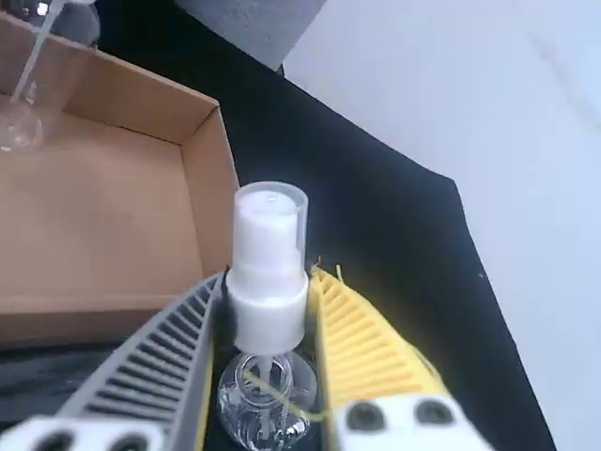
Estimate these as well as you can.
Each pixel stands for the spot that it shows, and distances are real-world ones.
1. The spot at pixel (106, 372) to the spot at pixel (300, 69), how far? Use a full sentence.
Between the spot at pixel (106, 372) and the spot at pixel (300, 69), the distance is 106 cm.
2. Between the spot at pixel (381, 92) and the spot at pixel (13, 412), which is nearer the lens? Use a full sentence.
Looking at the spot at pixel (13, 412) and the spot at pixel (381, 92), what sits nearer the lens is the spot at pixel (13, 412).
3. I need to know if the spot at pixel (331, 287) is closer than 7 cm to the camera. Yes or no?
no
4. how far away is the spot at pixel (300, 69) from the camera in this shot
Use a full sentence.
Relative to the camera, the spot at pixel (300, 69) sits at a depth of 106 cm.
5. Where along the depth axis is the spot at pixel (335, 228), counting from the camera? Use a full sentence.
The spot at pixel (335, 228) appears at a camera distance of 44 cm.
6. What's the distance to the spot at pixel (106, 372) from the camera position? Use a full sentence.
From where the picture was taken, the spot at pixel (106, 372) is about 8 cm away.
